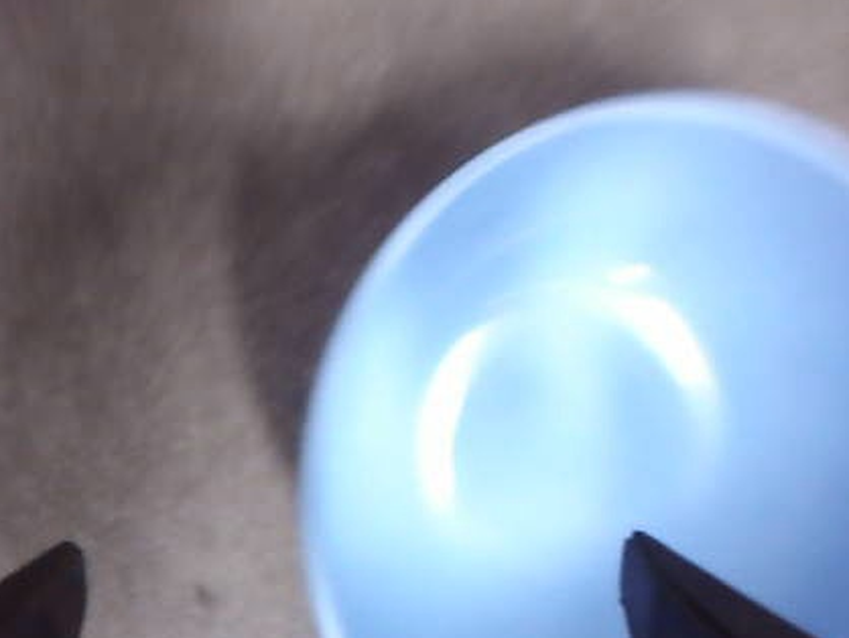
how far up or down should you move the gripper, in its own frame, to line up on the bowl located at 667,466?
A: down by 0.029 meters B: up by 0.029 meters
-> A
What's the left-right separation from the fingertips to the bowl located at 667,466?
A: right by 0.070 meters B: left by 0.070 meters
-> A
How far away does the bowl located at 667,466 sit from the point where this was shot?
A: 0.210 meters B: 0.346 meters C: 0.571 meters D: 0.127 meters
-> A
